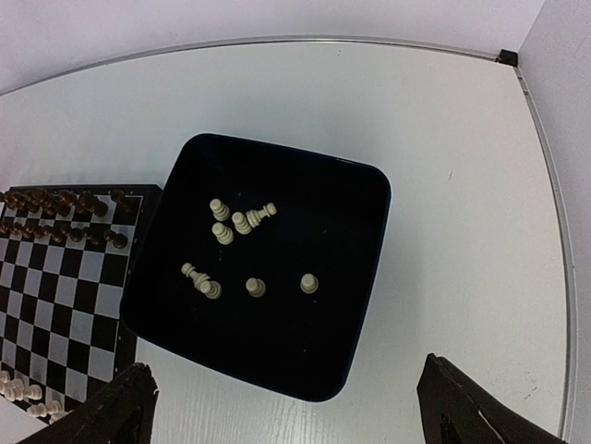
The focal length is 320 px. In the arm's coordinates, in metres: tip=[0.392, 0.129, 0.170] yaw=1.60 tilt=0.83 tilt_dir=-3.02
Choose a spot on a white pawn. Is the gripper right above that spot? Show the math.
White pawn: at (220, 210)
Going straight down, the gripper lands at: (308, 355)
Error right in the image ~ -0.075 m
Error up in the image ~ 0.129 m
Image right, in the arm's axes = (cos(yaw), sin(yaw)) = (cos(1.60), sin(1.60)) = (-0.029, 1.000)
Image up, in the arm's axes = (-sin(yaw), cos(yaw)) = (-1.000, -0.029)
Move = error right * image right + error up * image up = -0.075 * (-0.029, 1.000) + 0.129 * (-1.000, -0.029) = (-0.127, -0.079) m
Target = tip + move = (0.392, 0.129) + (-0.127, -0.079) = (0.265, 0.050) m
Length of the move = sqrt((-0.127)**2 + (-0.079)**2) = 0.150 m
Lined up (within 0.02 m)? 0.150 >= 0.02, so no
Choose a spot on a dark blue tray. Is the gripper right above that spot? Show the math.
Dark blue tray: at (288, 341)
Going straight down, the gripper lands at: (308, 355)
Error right in the image ~ -0.017 m
Error up in the image ~ 0.013 m
Image right, in the arm's axes = (cos(yaw), sin(yaw)) = (cos(1.60), sin(1.60)) = (-0.029, 1.000)
Image up, in the arm's axes = (-sin(yaw), cos(yaw)) = (-1.000, -0.029)
Move = error right * image right + error up * image up = -0.017 * (-0.029, 1.000) + 0.013 * (-1.000, -0.029) = (-0.013, -0.017) m
Target = tip + move = (0.392, 0.129) + (-0.013, -0.017) = (0.379, 0.112) m
Length of the move = sqrt((-0.013)**2 + (-0.017)**2) = 0.021 m
Lined up (within 0.02 m)? 0.021 >= 0.02, so no
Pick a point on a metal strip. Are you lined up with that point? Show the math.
Metal strip: at (290, 39)
Going straight down, the gripper lands at: (308, 355)
Error right in the image ~ -0.008 m
Error up in the image ~ 0.402 m
Image right, in the arm's axes = (cos(yaw), sin(yaw)) = (cos(1.60), sin(1.60)) = (-0.029, 1.000)
Image up, in the arm's axes = (-sin(yaw), cos(yaw)) = (-1.000, -0.029)
Move = error right * image right + error up * image up = -0.008 * (-0.029, 1.000) + 0.402 * (-1.000, -0.029) = (-0.402, -0.020) m
Target = tip + move = (0.392, 0.129) + (-0.402, -0.020) = (-0.010, 0.109) m
Length of the move = sqrt((-0.402)**2 + (-0.020)**2) = 0.402 m
Lined up (within 0.02 m)? 0.402 >= 0.02, so no
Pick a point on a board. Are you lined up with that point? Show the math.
Board: at (66, 344)
Going straight down, the gripper lands at: (308, 355)
Error right in the image ~ -0.248 m
Error up in the image ~ -0.007 m (measured parallel to the ground, though from here the point appears above the landing spot)
Image right, in the arm's axes = (cos(yaw), sin(yaw)) = (cos(1.60), sin(1.60)) = (-0.029, 1.000)
Image up, in the arm's axes = (-sin(yaw), cos(yaw)) = (-1.000, -0.029)
Move = error right * image right + error up * image up = -0.248 * (-0.029, 1.000) + (-0.007) * (-1.000, -0.029) = (0.014, -0.248) m
Target = tip + move = (0.392, 0.129) + (0.014, -0.248) = (0.406, -0.119) m
Length of the move = sqrt(0.014**2 + (-0.248)**2) = 0.248 m
Lined up (within 0.02 m)? 0.248 >= 0.02, so no
